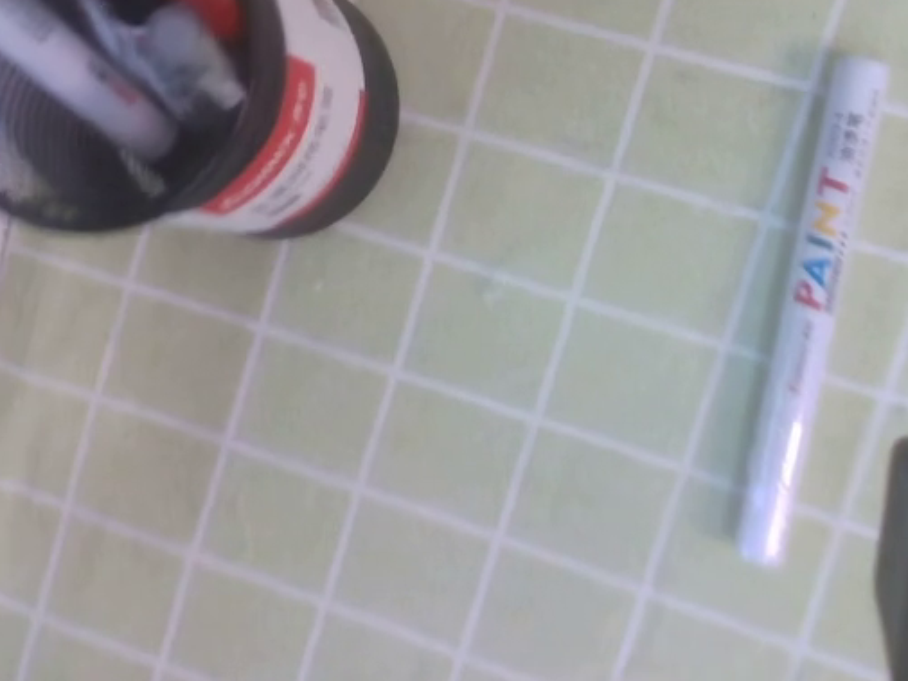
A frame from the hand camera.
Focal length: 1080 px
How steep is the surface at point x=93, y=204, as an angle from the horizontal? 50 deg
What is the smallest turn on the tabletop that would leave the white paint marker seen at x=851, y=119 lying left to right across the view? 79 deg
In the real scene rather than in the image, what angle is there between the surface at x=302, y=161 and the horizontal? 89 deg
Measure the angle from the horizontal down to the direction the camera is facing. 73 deg
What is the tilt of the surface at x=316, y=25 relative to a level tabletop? 88 deg
